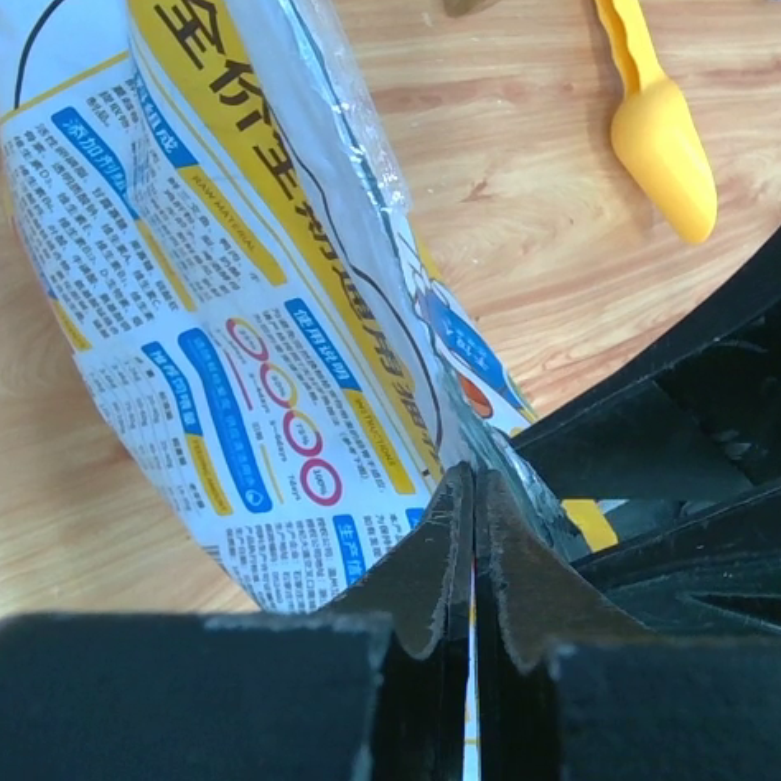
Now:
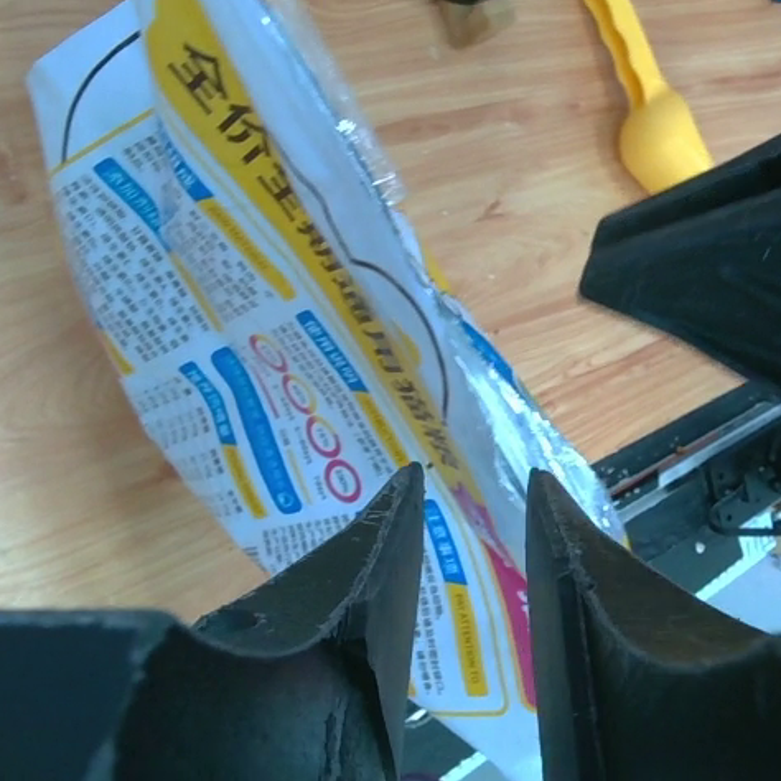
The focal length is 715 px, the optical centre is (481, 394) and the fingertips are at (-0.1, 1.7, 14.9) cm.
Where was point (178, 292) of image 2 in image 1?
[144, 264]
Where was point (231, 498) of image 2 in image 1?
[193, 492]
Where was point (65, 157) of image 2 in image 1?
[18, 101]
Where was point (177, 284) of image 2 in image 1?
[143, 255]
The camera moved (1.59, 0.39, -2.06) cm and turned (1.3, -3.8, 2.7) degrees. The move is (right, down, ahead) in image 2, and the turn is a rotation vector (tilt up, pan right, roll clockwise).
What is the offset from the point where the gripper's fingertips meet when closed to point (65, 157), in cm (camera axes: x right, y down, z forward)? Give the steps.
Same point in image 1: (18, 101)
Lens distortion: small
Corrected for the turn = (18, 101) rotated by (-1.3, 3.8, -2.7) degrees = (74, 151)
Parallax in x = 74 - 65 = 9 px, too small to triangulate
Depth by eye: about 25.2 cm
Right of the camera: about -14.9 cm
Down from the camera: about -8.5 cm
From the fingertips = (right, down, depth) - fingertips = (-14.9, -8.5, 25.2) - (-0.1, 1.7, 14.9) = (-14.8, -10.2, 10.3) cm
Is that point where the fingertips would close? no
